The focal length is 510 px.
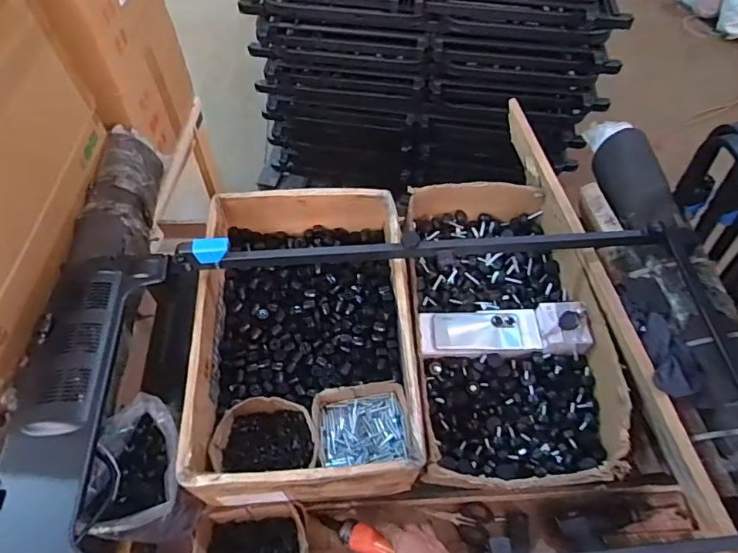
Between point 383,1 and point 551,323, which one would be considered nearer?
point 551,323

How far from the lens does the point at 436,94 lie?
5.090 feet

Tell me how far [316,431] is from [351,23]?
115.8 centimetres

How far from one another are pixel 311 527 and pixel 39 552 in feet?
1.313

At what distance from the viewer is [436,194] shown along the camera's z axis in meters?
1.082

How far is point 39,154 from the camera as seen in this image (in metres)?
0.837

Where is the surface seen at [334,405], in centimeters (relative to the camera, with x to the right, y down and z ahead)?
(-6.0, 22.5, 90.2)

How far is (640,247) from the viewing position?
90.7 centimetres

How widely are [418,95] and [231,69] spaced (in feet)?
4.013

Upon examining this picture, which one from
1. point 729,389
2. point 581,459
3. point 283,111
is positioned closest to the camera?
point 729,389

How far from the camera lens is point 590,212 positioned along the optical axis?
1081 mm

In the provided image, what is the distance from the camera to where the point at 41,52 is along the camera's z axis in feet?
2.728

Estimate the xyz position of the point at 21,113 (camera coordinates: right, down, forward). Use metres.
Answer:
(-0.535, -0.252, 0.796)

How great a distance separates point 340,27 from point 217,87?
123.3 cm

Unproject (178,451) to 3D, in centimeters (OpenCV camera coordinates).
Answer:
(-26.5, 24.4, 72.6)

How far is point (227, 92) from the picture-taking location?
2.482 m

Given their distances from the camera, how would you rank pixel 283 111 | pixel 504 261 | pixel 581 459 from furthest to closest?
pixel 283 111, pixel 504 261, pixel 581 459

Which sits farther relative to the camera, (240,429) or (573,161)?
(573,161)

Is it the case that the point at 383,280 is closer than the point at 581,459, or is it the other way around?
the point at 581,459

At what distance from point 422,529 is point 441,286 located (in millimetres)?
449

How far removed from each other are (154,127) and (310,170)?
86.2 cm

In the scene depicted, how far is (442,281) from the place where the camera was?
104.0 cm

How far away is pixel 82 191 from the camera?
946 mm
